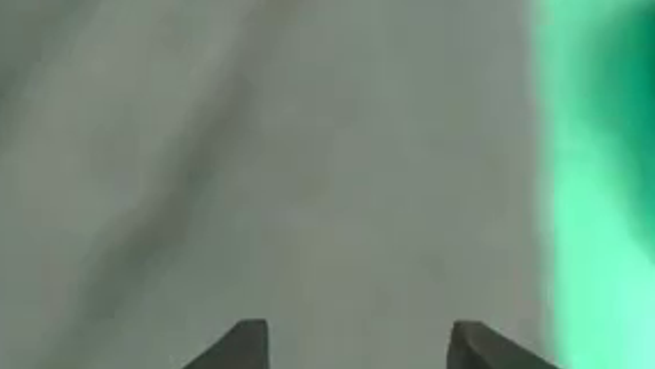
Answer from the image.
Seen from the camera, of the point at <644, 5> and the point at <51, 285> the further one is the point at <644, 5>.
The picture puts the point at <168, 134> at a depth of 8.6in.
The scene depth at the point at <328, 292> is 8.8in.
The point at <562, 356> appears at a camera distance of 9.4in.
The point at <532, 289> has a depth from the camera of 9.0in.
The distance of the point at <168, 134> from the point at <51, 285> is about 2.2in.
